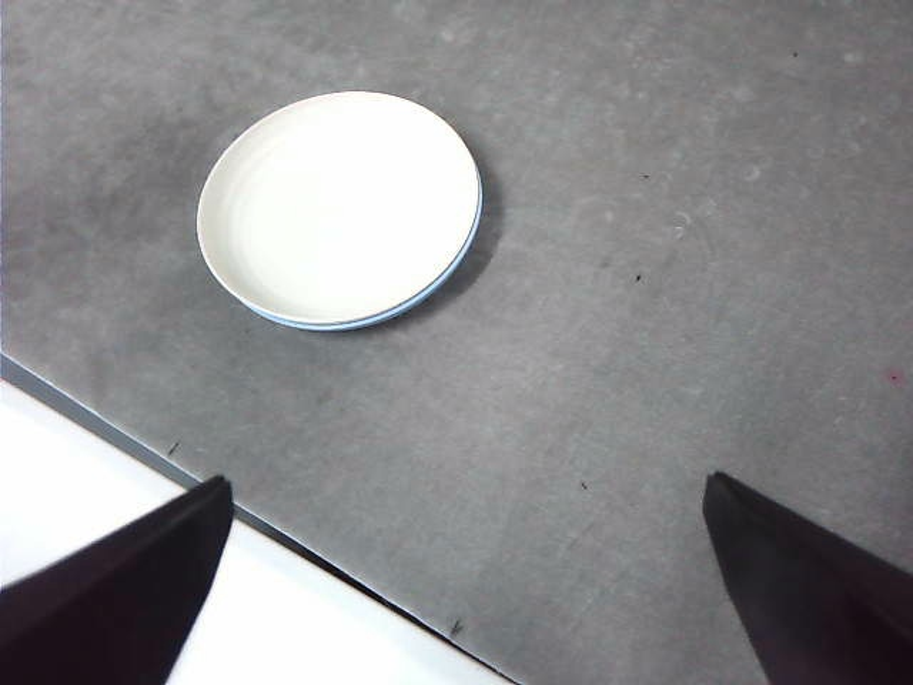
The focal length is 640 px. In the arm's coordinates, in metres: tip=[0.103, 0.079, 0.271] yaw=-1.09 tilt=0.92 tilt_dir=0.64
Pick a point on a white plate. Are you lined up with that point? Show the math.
White plate: at (338, 209)
Where the gripper would land, going straight down: (564, 640)
Gap right in the picture: about -0.147 m
Gap up in the picture: about 0.295 m
Picture right, in the arm's axes = (cos(yaw), sin(yaw)) = (cos(-1.09), sin(-1.09)) = (0.462, -0.887)
Picture up, in the arm's axes = (-sin(yaw), cos(yaw)) = (0.887, 0.462)
Move = gap right * picture right + gap up * picture up = -0.147 * (0.462, -0.887) + 0.295 * (0.887, 0.462) = (0.194, 0.267) m
Target = tip + move = (0.103, 0.079) + (0.194, 0.267) = (0.297, 0.346) m
Length of the move = sqrt(0.194^2 + 0.267^2) = 0.330 m
Lined up (within 0.02 m)? 0.330 >= 0.02, so no
